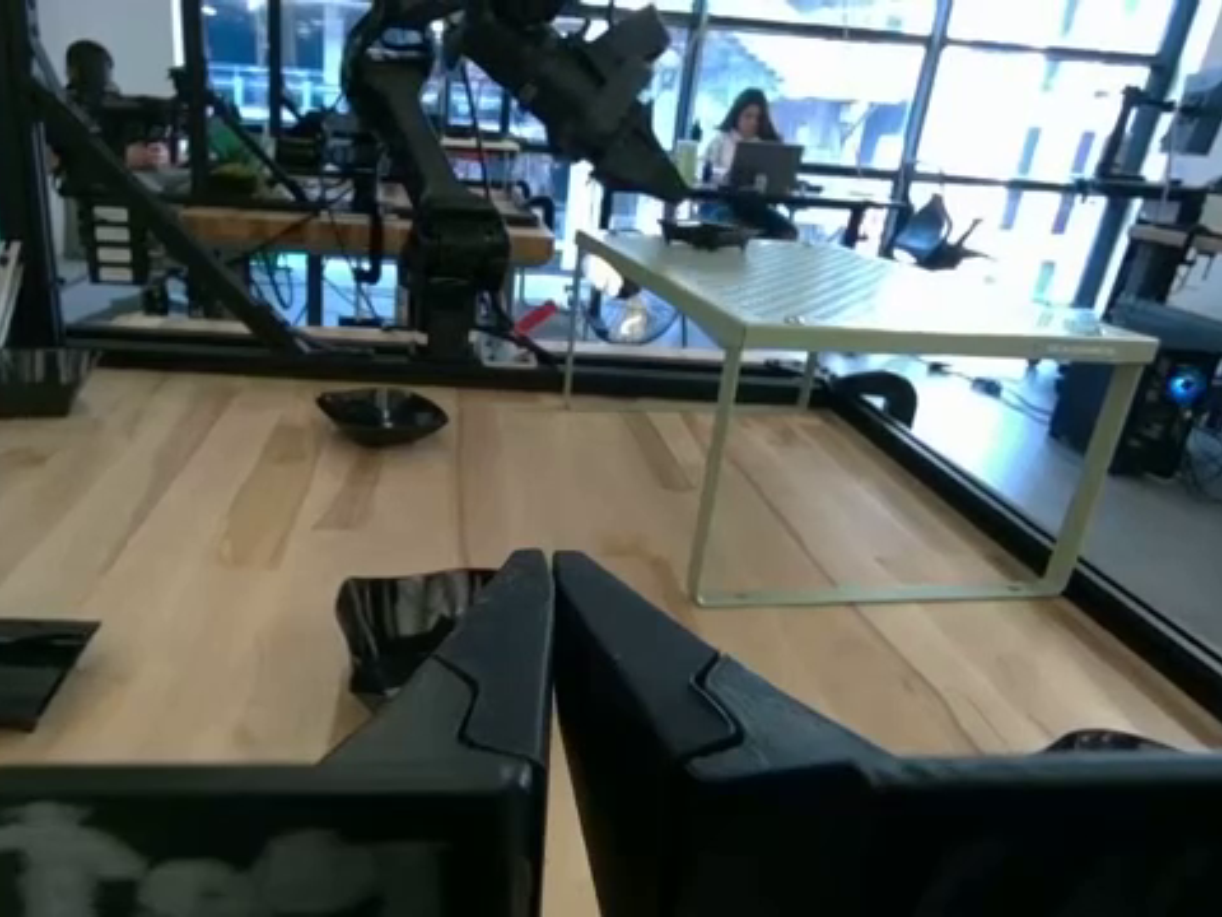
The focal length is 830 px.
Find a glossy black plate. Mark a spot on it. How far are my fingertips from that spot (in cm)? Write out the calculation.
Where the fingertips would meet: at (569, 595), depth ~ 10.9 cm
Glossy black plate: at (383, 419), depth ~ 63.3 cm
Forward = object depth - fingertip depth = 63.3 - 10.9 = 52.4 cm
Right of the fingertips ~ -9.1 cm
Down from the fingertips ~ -4.5 cm
Distance = sqrt(forward**2 + right**2 + down**2) = sqrt(52.4**2 + (-9.1)**2 + (-4.5)**2) = 53.4 cm
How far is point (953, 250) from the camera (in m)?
4.08
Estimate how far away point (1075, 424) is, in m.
3.29
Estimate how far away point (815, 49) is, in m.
3.83
